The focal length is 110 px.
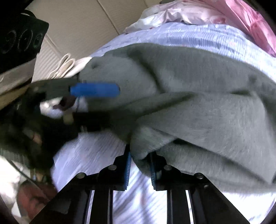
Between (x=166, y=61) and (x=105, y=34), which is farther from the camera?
(x=105, y=34)

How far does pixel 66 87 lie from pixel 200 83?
18.3cm

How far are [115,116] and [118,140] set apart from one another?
0.052 meters

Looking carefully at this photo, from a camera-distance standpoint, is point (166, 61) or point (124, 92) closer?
point (166, 61)

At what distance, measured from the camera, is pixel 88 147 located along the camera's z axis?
0.718 feet

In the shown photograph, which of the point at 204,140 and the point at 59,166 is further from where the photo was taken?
the point at 59,166

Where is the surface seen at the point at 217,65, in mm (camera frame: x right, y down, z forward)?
(119, -83, 115)

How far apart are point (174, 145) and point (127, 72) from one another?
15.9 centimetres

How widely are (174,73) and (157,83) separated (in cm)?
3.7

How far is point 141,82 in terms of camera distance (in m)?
0.188

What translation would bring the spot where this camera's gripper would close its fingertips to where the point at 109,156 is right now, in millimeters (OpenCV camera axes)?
(-57, 32, 53)

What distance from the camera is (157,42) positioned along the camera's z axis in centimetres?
31.5

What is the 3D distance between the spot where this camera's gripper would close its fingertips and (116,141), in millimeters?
77

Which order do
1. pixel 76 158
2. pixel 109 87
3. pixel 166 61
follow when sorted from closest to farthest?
pixel 109 87 < pixel 166 61 < pixel 76 158

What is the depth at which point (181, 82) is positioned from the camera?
151 millimetres

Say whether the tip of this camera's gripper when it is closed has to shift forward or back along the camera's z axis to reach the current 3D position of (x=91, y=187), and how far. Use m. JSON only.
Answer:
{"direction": "back", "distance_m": 0.072}

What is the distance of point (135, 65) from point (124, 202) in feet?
0.831

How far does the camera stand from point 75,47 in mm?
972

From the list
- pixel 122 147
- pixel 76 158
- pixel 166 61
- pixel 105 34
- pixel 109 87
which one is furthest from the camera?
pixel 105 34

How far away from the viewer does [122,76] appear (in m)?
0.196

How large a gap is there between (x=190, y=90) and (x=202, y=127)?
0.237ft

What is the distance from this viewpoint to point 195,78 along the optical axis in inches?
5.47

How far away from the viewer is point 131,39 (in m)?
0.463

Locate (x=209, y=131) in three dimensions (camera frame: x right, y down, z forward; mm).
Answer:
(76, 14, 96)

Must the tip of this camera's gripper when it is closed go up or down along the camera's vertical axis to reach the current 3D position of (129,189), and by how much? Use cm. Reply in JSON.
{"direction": "down", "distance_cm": 7.2}

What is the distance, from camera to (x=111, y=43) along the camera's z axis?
1.929 feet

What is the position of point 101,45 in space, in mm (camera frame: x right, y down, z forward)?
(-549, -1055, 1173)
